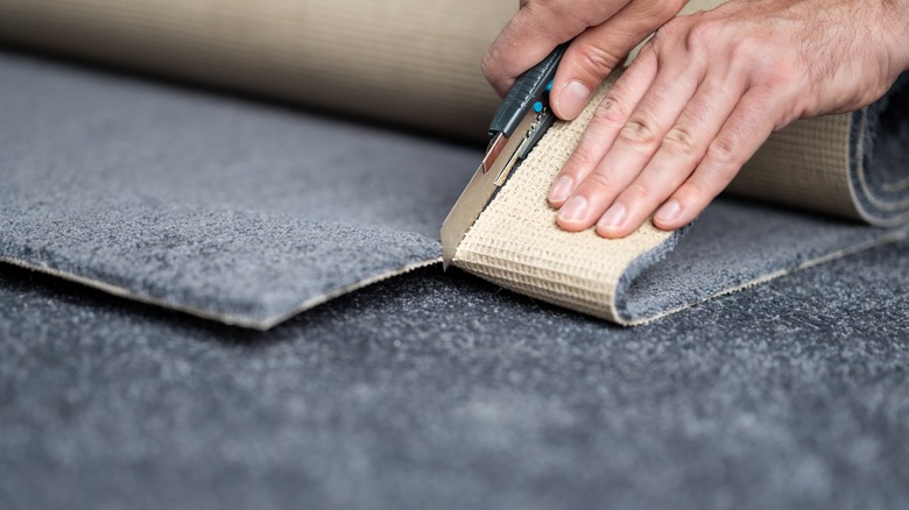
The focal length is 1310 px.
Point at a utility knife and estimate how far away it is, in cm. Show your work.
Position in the image: (504, 148)
Edges: (443, 264), (566, 43)
Size in pixels = sqrt((566 - 443)^2 + (264 - 43)^2) = 253 px
Real size: about 12.5 cm
Depth = focal length * real size / size in pixels = 1310 * 12.5 / 253 = 64.7 cm
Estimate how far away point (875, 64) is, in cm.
65.6
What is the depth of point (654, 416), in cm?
51.7
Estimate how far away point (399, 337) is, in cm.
56.8
